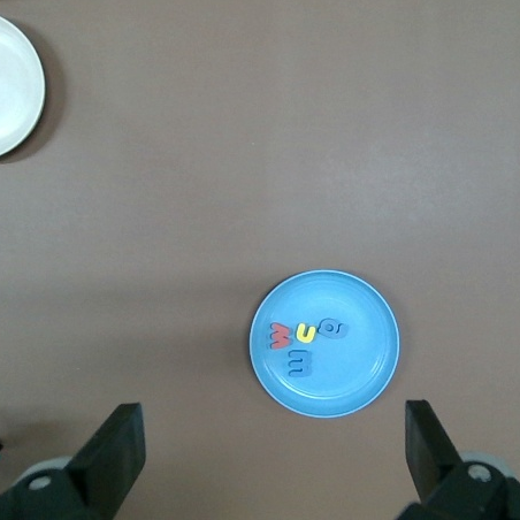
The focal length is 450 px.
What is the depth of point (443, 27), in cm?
59.6
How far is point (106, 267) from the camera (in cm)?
61.5
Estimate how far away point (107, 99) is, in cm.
60.8
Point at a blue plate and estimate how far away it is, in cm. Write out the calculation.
Pixel: (323, 342)
Endpoints: (250, 343), (398, 343)
Apparent size = 398 − 250 = 148 px
True size ≈ 19.7 cm
Depth = focal length × true size ÷ apparent size = 450 × 19.7 ÷ 148 = 59.9 cm
